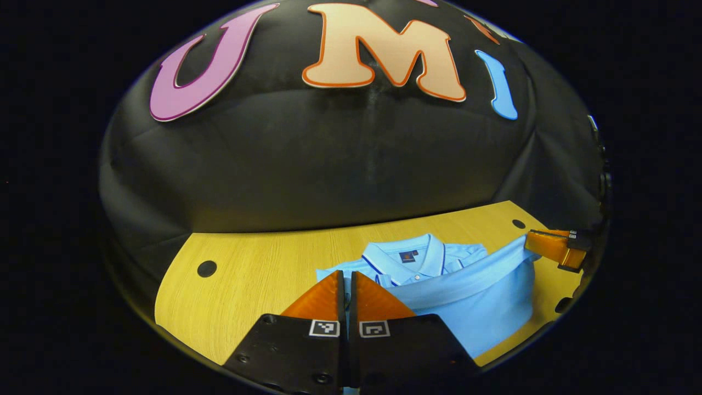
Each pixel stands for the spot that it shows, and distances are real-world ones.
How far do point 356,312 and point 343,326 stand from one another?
15 millimetres

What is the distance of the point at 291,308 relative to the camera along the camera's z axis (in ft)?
0.259

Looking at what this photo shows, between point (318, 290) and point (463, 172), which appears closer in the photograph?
point (318, 290)

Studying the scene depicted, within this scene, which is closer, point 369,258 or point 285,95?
point 285,95

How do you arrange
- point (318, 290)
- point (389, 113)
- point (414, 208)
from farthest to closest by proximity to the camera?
point (414, 208) > point (389, 113) > point (318, 290)

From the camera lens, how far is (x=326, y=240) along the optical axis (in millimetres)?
347

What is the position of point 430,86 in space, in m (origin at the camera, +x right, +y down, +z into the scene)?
(0.145, -0.236, 0.230)

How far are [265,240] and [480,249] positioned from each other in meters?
0.447

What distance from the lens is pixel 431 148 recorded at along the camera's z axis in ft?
0.999

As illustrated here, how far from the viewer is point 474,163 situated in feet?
1.119

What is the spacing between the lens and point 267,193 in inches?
11.73

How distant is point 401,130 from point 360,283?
0.910 ft

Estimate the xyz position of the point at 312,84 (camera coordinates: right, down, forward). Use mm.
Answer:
(-57, -200, 204)

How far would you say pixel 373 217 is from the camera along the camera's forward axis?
38.4 cm

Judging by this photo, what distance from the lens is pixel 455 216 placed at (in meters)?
0.407

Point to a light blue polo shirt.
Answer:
(471, 306)

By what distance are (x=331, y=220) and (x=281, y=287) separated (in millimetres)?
187

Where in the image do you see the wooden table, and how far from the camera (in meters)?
[258,291], 0.221 meters

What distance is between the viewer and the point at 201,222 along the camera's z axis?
298 mm
